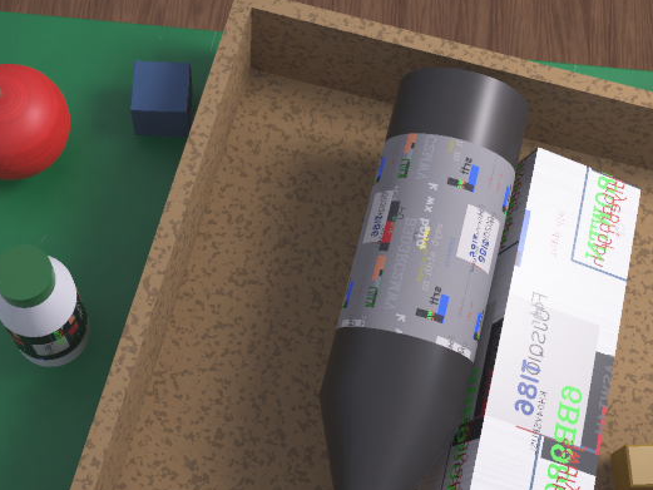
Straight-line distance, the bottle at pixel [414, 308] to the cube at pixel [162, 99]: 221 mm.
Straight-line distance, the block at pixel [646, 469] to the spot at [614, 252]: 122 mm.
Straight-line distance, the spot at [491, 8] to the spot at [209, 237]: 1292 mm.
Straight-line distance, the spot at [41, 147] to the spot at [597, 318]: 332 mm.
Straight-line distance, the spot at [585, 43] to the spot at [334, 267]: 1293 mm.
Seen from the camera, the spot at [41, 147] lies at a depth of 666 mm.
